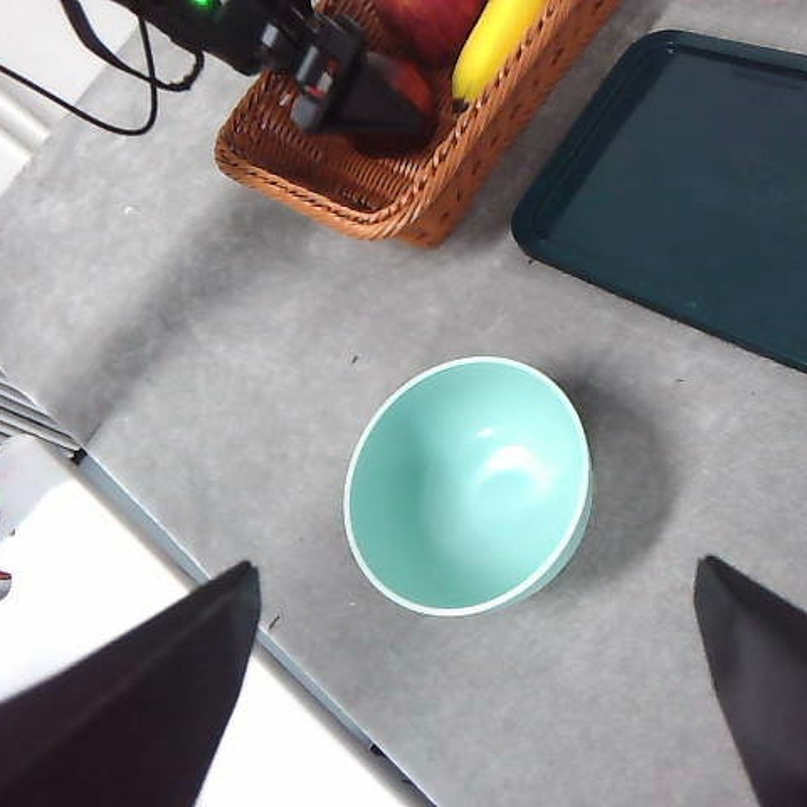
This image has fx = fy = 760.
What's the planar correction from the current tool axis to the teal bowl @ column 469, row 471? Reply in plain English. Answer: The sideways and vertical offset from the gripper's axis to the teal bowl @ column 469, row 471 is 0.004 metres to the left and 0.099 metres down.
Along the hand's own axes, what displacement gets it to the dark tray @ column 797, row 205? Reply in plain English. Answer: 0.159 metres to the right, 0.026 metres up and 0.283 metres forward in the hand's frame.
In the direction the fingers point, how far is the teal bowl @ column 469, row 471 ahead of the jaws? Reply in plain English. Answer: 0.238 metres ahead.
